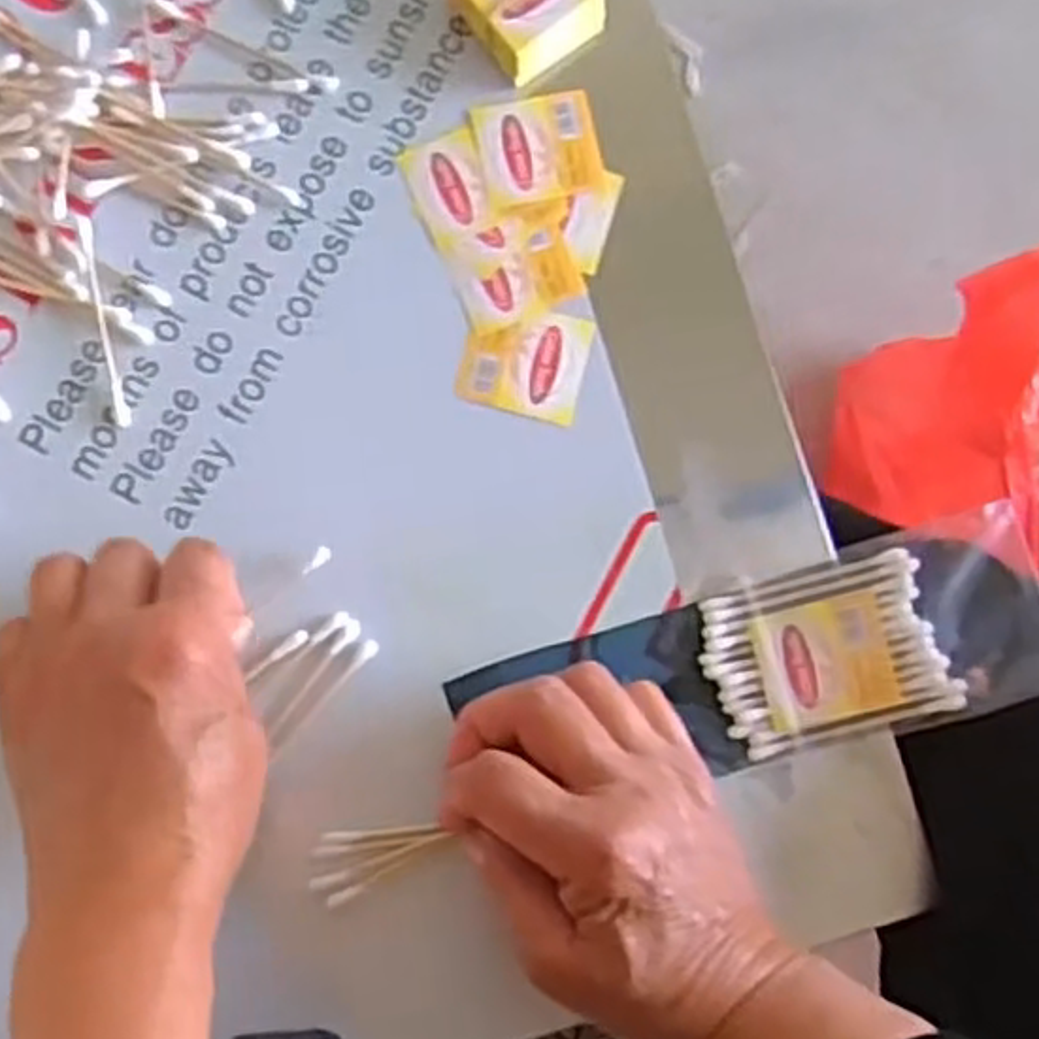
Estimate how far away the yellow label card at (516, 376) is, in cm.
43.1
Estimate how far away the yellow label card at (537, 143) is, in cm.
43.8
